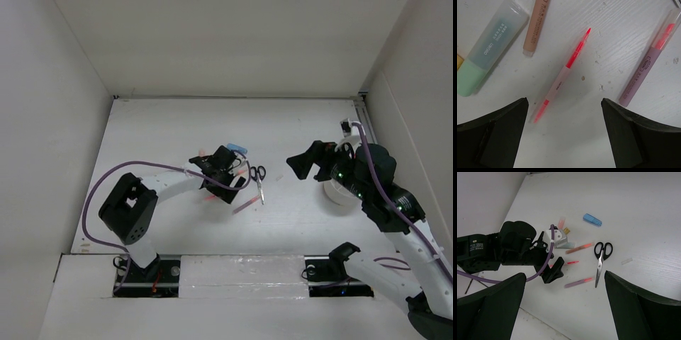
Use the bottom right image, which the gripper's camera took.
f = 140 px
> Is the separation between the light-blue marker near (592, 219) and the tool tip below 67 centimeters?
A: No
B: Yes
B
